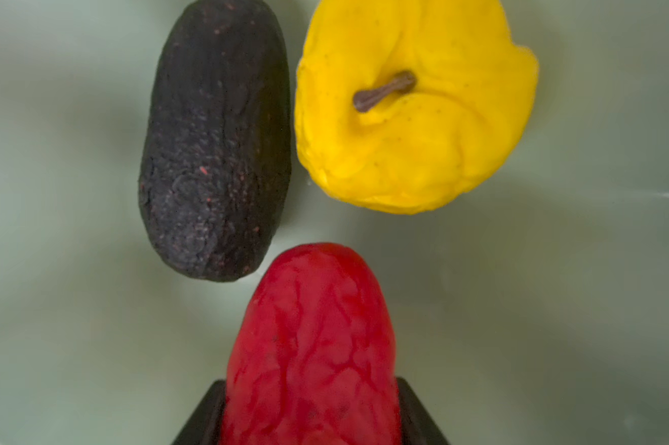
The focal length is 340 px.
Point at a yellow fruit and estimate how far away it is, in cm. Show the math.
Location: (412, 12)
Edge pixels: (297, 149), (506, 19)
Size in the image = sqrt((506 - 297)^2 + (149 - 19)^2) = 246 px
Physical size ≈ 5.9 cm
Distance from the camera = focal length * physical size / size in the image = 340 * 5.9 / 246 = 8.2 cm
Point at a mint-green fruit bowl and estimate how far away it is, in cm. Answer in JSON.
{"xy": [652, 23], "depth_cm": 8.6}
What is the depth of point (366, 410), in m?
0.072
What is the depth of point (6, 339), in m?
0.107
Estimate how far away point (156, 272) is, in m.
0.139
